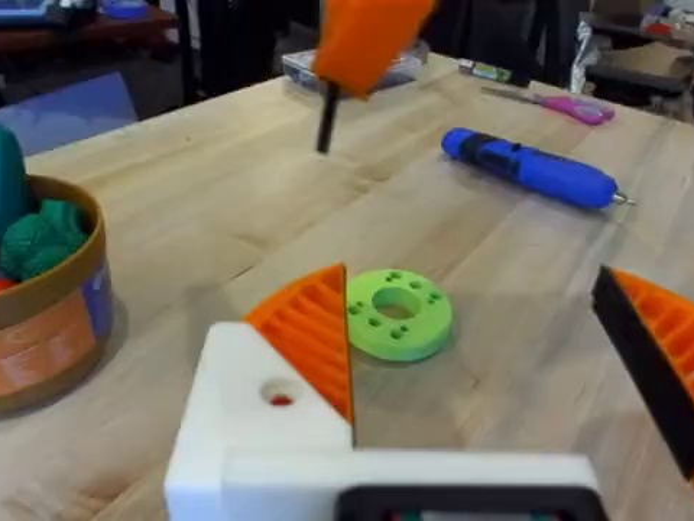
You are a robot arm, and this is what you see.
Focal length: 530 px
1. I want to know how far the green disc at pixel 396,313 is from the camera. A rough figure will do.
around 42 centimetres
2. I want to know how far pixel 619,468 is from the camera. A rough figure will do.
around 33 centimetres
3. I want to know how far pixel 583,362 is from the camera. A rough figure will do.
around 40 centimetres
